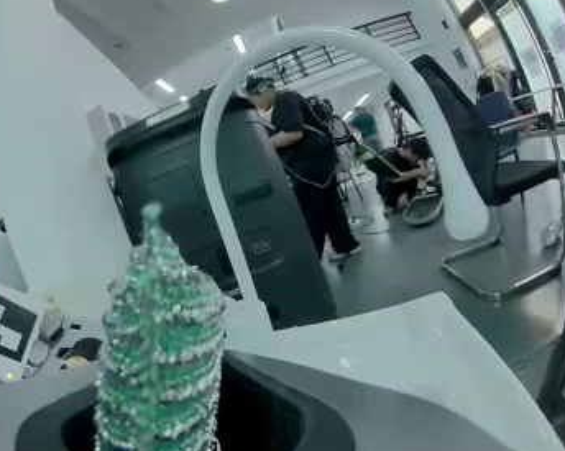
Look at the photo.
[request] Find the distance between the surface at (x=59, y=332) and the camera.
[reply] 0.178 m, roughly.
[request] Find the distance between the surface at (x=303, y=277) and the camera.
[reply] 0.797 m, roughly.
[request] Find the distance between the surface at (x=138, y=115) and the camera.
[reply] 2.391 m, roughly.
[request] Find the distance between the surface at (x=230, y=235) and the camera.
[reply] 0.256 m, roughly.
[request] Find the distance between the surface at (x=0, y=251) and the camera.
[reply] 0.706 m, roughly.
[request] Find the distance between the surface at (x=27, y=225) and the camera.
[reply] 0.360 m, roughly.
